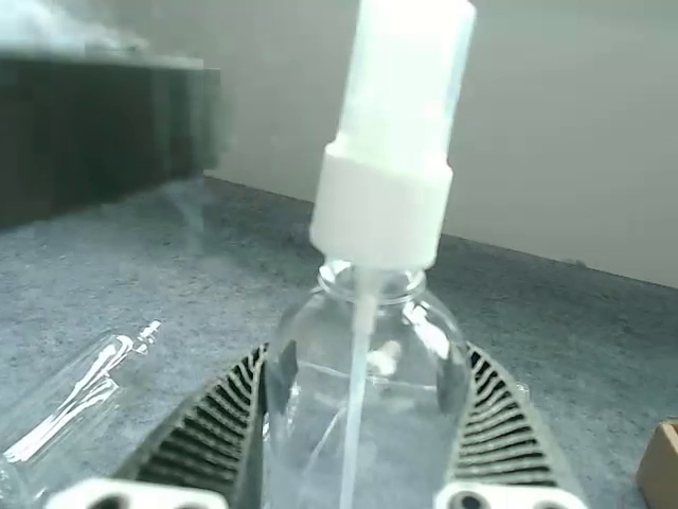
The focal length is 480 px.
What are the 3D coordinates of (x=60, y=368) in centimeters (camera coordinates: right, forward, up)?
(-18.3, 30.2, -7.2)

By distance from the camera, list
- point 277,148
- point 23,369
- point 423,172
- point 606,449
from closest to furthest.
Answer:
1. point 423,172
2. point 606,449
3. point 23,369
4. point 277,148

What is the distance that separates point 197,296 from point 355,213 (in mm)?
320

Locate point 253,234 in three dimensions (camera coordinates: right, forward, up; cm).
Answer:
(-9.8, 47.6, 2.0)

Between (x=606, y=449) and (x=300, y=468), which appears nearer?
(x=300, y=468)

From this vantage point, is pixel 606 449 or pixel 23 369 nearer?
pixel 606 449

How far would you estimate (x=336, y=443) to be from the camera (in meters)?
0.095

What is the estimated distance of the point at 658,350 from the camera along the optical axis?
1.110 feet

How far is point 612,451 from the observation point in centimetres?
26.3

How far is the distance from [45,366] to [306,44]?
0.363 m

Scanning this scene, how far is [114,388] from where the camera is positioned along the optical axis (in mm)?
288

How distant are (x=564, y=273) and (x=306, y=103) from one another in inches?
12.04

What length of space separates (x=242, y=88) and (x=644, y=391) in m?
0.474

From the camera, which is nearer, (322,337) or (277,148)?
(322,337)

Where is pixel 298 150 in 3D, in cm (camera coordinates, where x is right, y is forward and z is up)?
(-6.0, 53.6, 11.8)

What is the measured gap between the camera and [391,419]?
0.092m

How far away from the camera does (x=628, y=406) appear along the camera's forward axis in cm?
29.3

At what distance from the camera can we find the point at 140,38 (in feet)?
1.879

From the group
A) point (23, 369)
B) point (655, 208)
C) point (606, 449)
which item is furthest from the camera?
point (655, 208)

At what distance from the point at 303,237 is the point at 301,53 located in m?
0.186

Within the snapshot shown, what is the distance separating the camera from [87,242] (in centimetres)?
45.1

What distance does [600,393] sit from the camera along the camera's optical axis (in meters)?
0.301

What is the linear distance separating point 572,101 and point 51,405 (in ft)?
1.403
